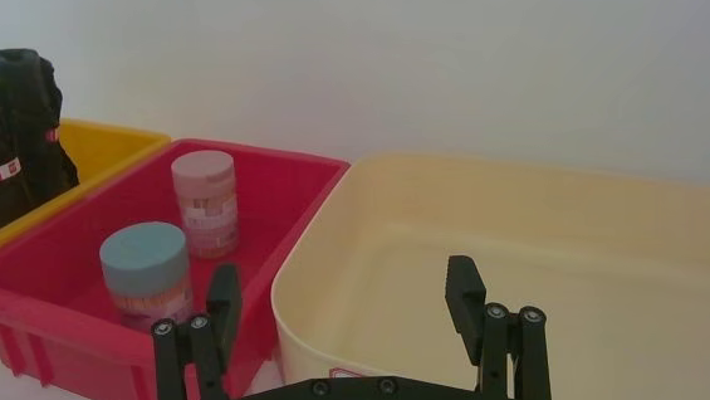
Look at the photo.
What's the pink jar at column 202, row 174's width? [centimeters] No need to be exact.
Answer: 4 cm
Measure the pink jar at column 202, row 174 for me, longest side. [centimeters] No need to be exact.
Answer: 9 cm
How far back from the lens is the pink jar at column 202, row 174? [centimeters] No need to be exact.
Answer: 38 cm
